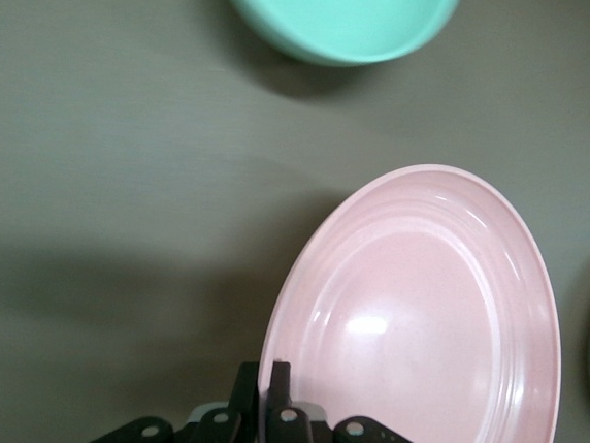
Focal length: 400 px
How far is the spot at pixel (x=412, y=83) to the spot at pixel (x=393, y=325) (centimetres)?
It comes to 17.0cm.
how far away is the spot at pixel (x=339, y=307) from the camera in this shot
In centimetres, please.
It's about 17.3cm away.
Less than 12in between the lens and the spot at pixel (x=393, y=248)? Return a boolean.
True
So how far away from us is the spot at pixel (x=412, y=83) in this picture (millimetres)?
Its depth is about 272mm.
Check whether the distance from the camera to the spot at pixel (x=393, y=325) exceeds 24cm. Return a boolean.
False
